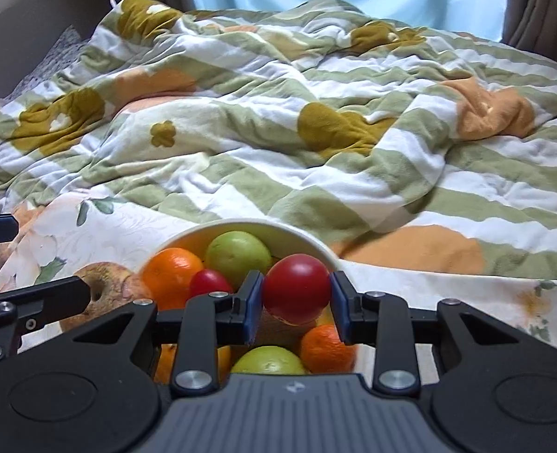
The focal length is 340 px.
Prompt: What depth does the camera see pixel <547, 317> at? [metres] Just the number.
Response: 0.216

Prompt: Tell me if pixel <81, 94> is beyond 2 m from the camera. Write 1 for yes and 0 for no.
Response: 0

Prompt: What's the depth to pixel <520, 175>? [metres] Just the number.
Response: 0.523

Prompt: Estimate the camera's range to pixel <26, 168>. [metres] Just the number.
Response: 0.746

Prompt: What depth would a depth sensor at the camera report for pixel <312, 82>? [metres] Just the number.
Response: 0.779

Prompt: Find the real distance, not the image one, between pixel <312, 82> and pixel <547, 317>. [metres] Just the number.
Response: 0.719

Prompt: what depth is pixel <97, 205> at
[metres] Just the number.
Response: 0.381

